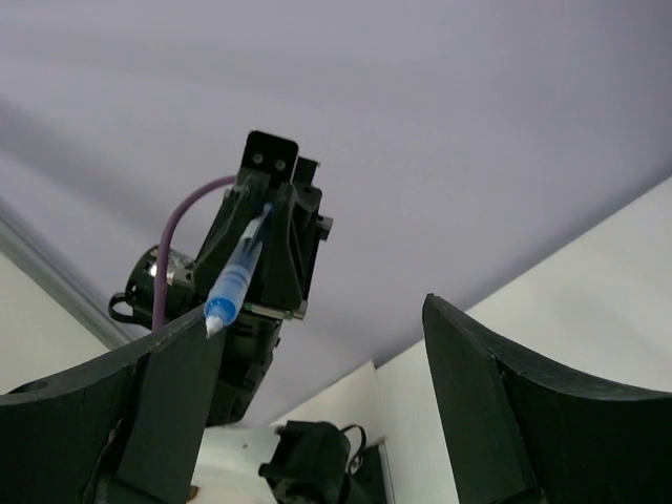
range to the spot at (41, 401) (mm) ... 63
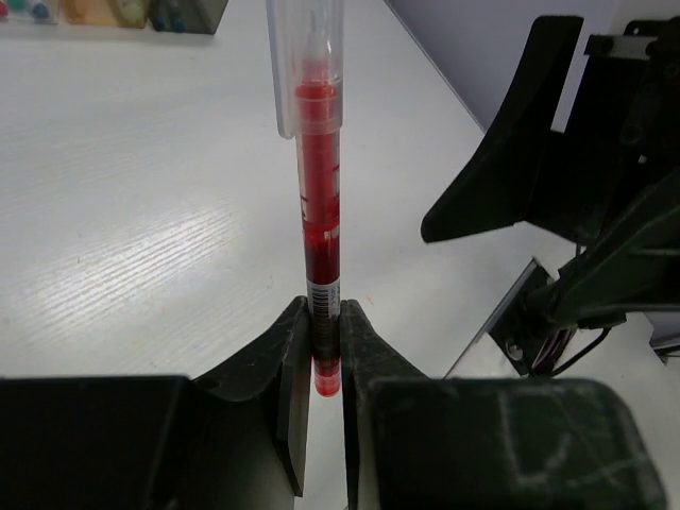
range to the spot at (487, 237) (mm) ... 616
